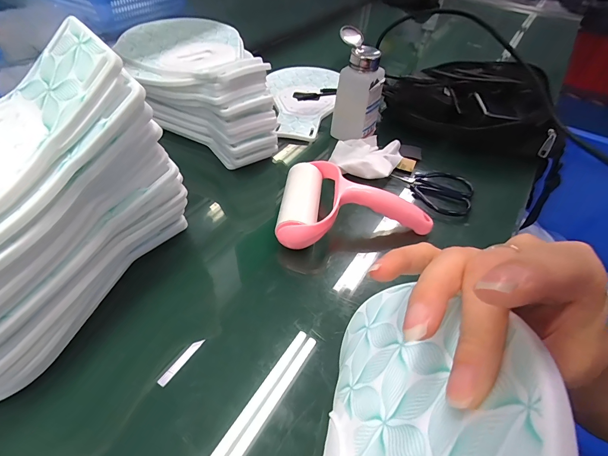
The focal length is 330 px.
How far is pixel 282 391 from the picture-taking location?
92.6 centimetres

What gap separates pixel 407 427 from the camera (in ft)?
0.412

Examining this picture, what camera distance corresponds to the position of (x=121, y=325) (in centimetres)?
33.7

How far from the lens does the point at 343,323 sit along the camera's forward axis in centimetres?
30.9

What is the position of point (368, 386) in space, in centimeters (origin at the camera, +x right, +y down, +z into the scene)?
(3.2, 7.8, 16.2)

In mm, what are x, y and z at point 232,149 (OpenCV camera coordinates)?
(-94, -103, 427)

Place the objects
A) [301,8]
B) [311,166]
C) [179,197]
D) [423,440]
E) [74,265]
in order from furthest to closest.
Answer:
[301,8]
[311,166]
[179,197]
[74,265]
[423,440]

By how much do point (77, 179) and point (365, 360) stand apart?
0.220 meters

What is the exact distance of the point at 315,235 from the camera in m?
0.343

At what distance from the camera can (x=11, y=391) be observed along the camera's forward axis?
0.825 ft

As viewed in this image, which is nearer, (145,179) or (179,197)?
(145,179)

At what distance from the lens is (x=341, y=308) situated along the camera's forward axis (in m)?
0.318

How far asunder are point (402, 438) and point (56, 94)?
275mm

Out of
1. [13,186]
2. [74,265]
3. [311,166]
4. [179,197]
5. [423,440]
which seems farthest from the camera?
[311,166]

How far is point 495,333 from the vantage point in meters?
0.113

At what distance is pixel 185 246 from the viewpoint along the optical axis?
380mm

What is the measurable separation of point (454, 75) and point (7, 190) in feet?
1.804

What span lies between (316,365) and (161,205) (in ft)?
0.653

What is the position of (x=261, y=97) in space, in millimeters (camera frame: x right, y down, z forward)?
(-51, -158, 398)

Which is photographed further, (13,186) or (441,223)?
(441,223)

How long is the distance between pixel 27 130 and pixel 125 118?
0.198ft

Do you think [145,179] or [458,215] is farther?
[458,215]

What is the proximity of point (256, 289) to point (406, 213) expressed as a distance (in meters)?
0.186
